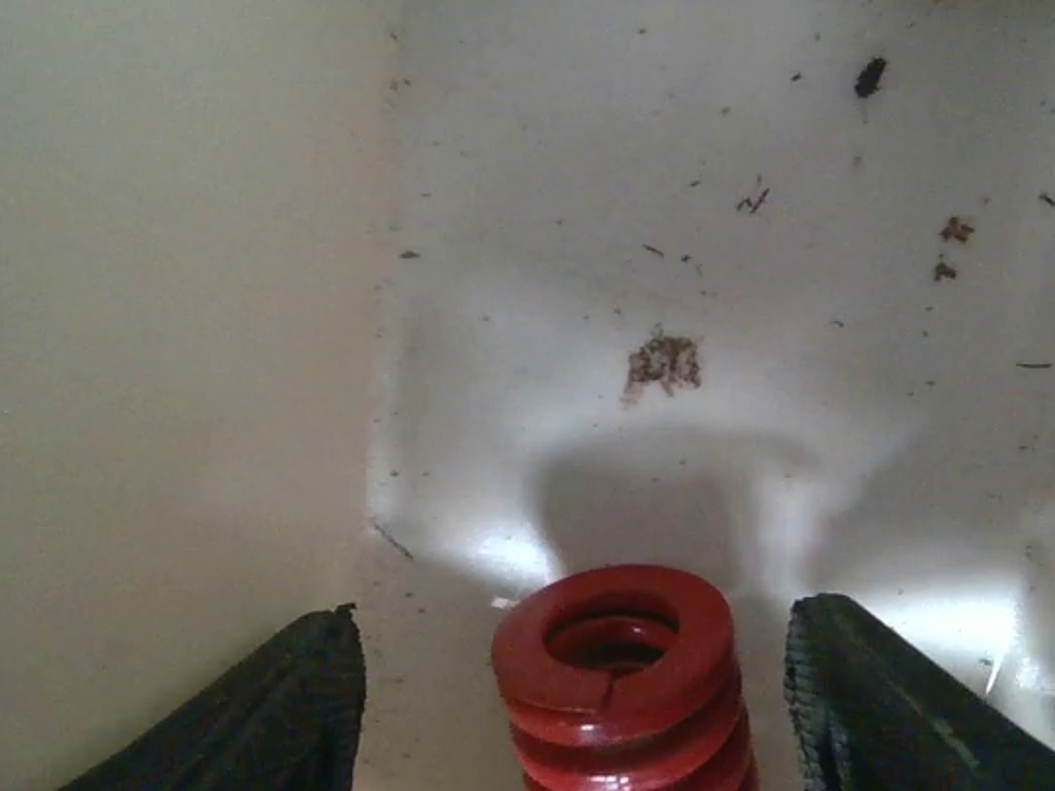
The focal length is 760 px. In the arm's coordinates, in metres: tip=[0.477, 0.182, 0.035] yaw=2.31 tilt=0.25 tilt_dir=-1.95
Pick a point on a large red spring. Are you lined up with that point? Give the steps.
Large red spring: at (664, 678)
Spot straight below the gripper: (555, 642)
Offset right in the image ≈ 0.013 m
Offset up in the image ≈ 0.000 m
Image right, in the arm's axes = (cos(yaw), sin(yaw)) = (cos(2.31), sin(2.31)) = (-0.674, 0.739)
Image up, in the arm's axes = (-sin(yaw), cos(yaw)) = (-0.739, -0.674)
Move = offset right × image right + offset up × image up = 0.013 × (-0.674, 0.739) + 0.000 × (-0.739, -0.674) = (-0.009, 0.010) m
Goal = tip + move = (0.477, 0.182) + (-0.009, 0.010) = (0.468, 0.192) m
Distance to move = √((-0.009)² + 0.010²) = 0.013 m
Lined up (within 0.02 m)? 0.013 < 0.02, so yes
